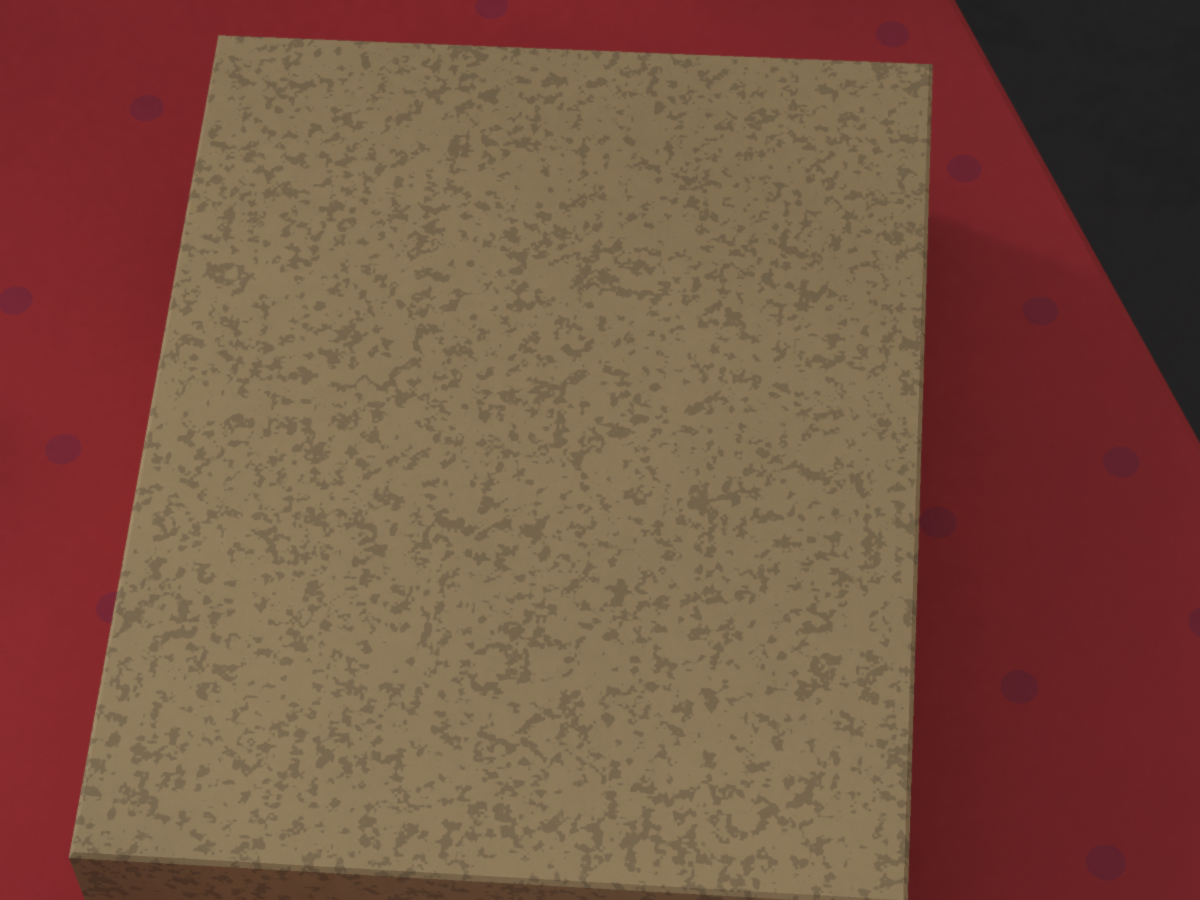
between the spot at (x=936, y=610) and the spot at (x=1149, y=313) which is further from camera spot at (x=1149, y=313)
Estimate how far the spot at (x=276, y=329) lies from the spot at (x=936, y=610) in the physical scene. Use centimeters. Roughly is fine. Digits only. 14
Can you measure the spot at (x=1149, y=313) to the spot at (x=61, y=396)? Use centimeters. Roughly is fine. Digits only. 82
Where along the depth axis is the spot at (x=61, y=396), counting from the camera? Use centimeters. Roughly is fine. Digits only. 69
What's the depth to the spot at (x=276, y=329)? Use centimeters. Roughly is fine. Digits only. 64
In this picture, how far from the camera is the spot at (x=166, y=562)? Use centimeters. Roughly is fine. Digits only. 61
depth from camera for the spot at (x=1041, y=599)
Use centimeters. Roughly is fine. Digits only. 66
